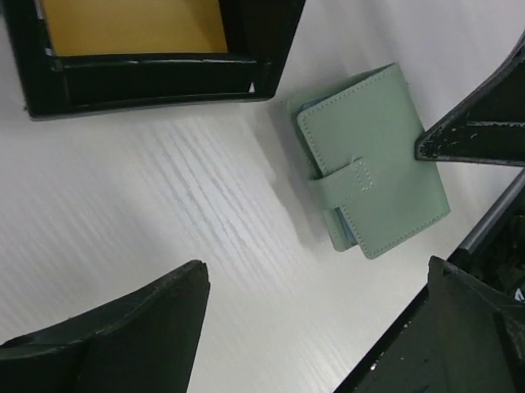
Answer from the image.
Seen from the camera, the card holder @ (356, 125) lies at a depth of 0.244 metres.
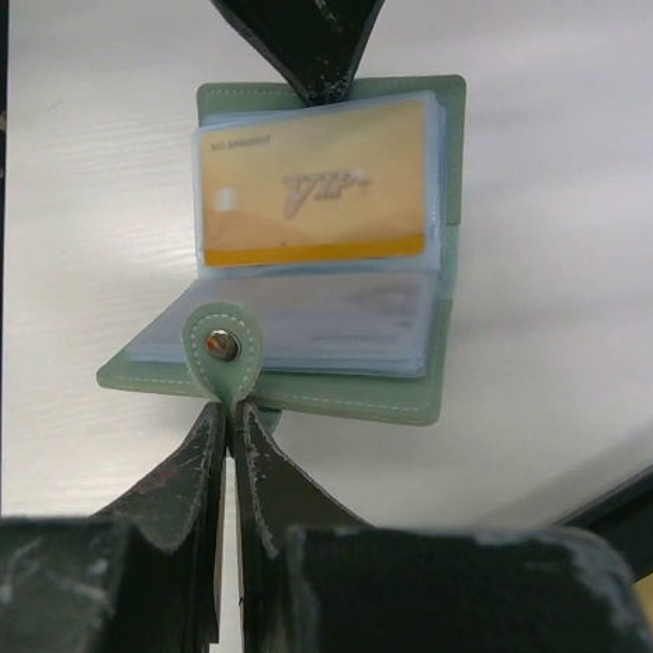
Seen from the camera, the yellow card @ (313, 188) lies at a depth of 0.203 metres.
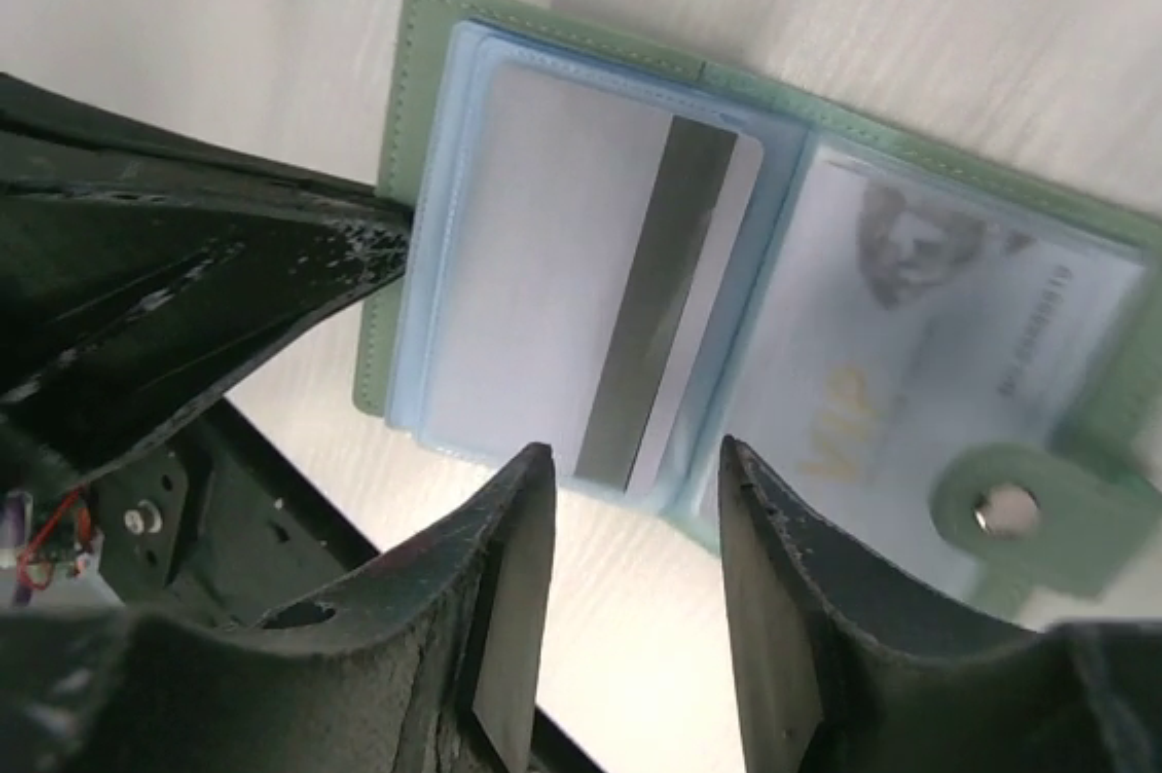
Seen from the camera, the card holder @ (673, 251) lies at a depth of 0.164 metres.
